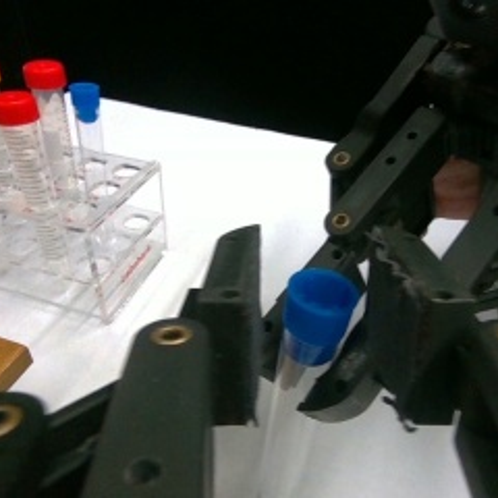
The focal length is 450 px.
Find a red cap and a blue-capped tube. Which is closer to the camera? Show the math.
Red cap: at (13, 106), depth ~ 20.9 cm
Blue-capped tube: at (320, 291), depth ~ 10.5 cm
Depths: 10.5 < 20.9
Answer: blue-capped tube
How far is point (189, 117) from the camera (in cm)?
53.0
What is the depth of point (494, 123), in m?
0.13
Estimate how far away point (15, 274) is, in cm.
29.4
